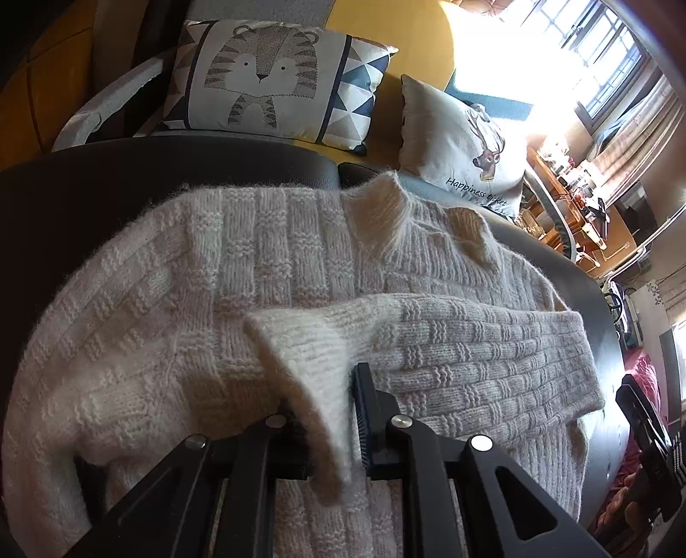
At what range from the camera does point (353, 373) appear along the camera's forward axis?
0.376ft

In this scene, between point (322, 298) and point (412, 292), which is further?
point (412, 292)

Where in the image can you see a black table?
(86, 193)

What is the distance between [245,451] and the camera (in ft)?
0.207

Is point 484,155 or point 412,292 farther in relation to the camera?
point 484,155

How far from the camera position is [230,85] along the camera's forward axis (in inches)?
15.15

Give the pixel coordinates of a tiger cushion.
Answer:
[262, 77]

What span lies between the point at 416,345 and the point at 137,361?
145mm

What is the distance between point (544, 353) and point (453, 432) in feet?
0.534

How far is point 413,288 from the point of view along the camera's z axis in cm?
17.2

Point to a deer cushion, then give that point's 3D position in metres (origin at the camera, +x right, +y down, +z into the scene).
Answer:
[463,146], at (0.325, -0.394, 0.538)

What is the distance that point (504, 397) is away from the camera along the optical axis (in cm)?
15.9

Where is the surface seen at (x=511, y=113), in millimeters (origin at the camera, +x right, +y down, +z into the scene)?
(595, -636, 582)

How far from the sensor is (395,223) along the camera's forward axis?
0.174m

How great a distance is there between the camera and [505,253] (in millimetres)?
238

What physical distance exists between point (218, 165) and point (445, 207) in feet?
0.715

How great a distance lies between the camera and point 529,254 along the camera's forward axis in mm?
306

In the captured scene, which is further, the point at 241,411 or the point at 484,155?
the point at 484,155

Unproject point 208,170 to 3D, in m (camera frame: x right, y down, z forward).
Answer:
(-0.108, -0.108, 0.182)

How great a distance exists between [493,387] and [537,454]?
95 mm

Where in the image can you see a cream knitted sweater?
(257, 241)
